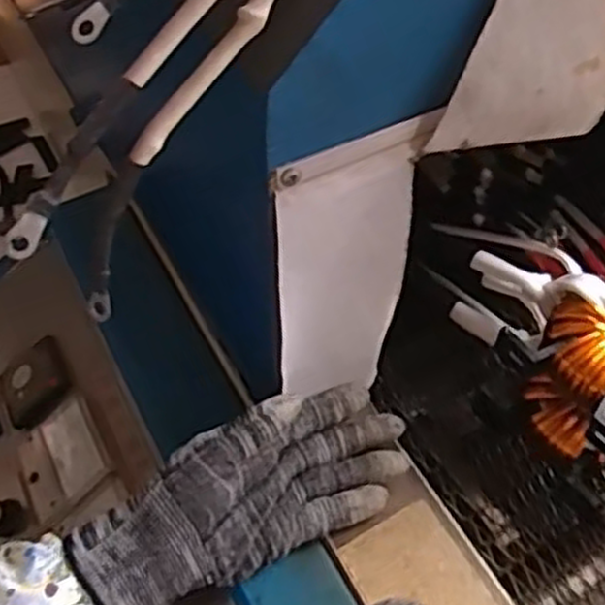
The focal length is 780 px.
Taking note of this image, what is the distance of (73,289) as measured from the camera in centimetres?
61.4

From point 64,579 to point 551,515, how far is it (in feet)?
0.95

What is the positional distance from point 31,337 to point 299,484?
247 mm

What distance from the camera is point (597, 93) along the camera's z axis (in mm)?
355

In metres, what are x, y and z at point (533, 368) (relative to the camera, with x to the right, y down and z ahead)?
(0.142, 0.038, 0.475)

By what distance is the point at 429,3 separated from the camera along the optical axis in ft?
1.02

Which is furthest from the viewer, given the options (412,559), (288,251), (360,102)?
(412,559)

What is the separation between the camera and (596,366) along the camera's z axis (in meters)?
0.46

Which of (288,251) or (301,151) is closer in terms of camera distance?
(301,151)

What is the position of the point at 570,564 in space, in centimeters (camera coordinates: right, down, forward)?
(16.4, 15.5, 48.9)

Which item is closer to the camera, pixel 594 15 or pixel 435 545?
pixel 594 15

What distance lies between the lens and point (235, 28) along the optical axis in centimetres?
29.0

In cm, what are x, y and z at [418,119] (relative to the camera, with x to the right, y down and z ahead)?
(5.6, -8.8, 36.0)

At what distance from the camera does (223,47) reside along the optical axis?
29.2 centimetres

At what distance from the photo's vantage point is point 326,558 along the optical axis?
46.4 centimetres

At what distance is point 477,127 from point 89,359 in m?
0.34

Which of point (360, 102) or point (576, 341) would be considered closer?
point (360, 102)

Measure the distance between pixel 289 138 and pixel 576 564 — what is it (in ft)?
1.07

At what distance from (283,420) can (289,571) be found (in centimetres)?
8.3

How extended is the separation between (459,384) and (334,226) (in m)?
0.25

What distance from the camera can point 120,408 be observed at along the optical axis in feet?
1.76

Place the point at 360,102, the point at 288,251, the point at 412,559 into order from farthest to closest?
the point at 412,559
the point at 288,251
the point at 360,102

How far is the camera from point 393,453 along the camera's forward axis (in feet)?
1.57
